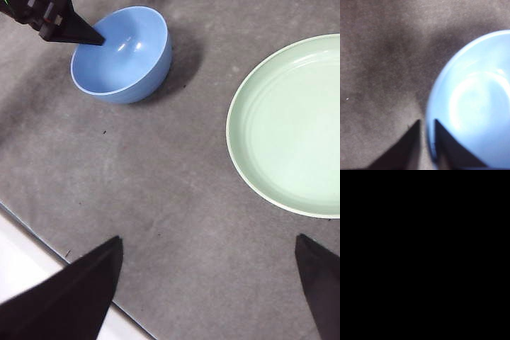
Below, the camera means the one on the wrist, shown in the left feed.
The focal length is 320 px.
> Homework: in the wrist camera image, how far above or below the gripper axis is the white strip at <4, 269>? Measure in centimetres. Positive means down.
+18.3
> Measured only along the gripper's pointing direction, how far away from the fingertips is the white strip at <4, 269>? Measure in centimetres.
21.5
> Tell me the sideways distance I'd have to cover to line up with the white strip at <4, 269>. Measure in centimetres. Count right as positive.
-24.9
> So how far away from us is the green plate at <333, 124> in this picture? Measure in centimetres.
32.8
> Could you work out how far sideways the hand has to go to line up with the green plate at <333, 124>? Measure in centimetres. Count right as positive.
+12.8
